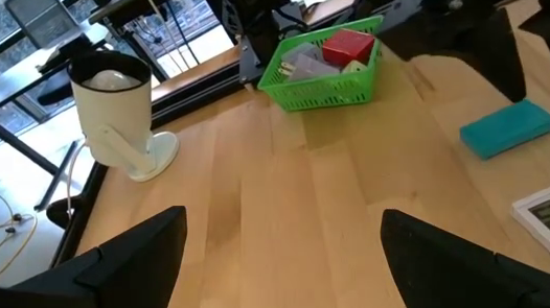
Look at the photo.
[request] To carry something from the blue block at x=521, y=122 over to the red block at x=348, y=46, which direction in the camera image does the arm travel, right or left? Format: JSON
[reply] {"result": "left"}
[request] When passing the blue block at x=521, y=122 over to the red block at x=348, y=46, does the object travel leftward in the photo? Format: JSON
[reply] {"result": "yes"}
